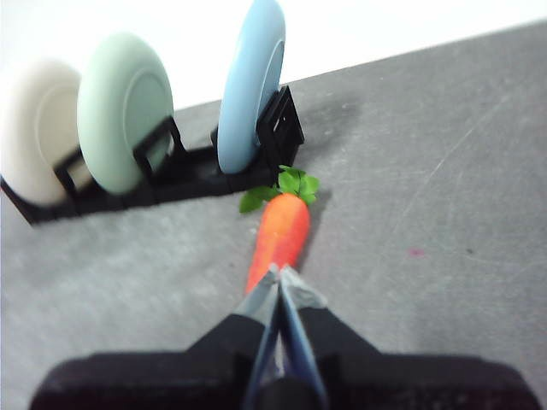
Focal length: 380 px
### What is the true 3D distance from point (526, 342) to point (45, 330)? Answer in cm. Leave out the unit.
38

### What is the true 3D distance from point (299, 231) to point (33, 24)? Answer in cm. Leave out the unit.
80

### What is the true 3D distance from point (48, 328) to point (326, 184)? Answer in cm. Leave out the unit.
30

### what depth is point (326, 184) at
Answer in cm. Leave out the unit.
42

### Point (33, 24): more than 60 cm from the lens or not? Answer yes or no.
Yes.

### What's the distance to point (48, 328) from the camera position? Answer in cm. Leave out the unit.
36

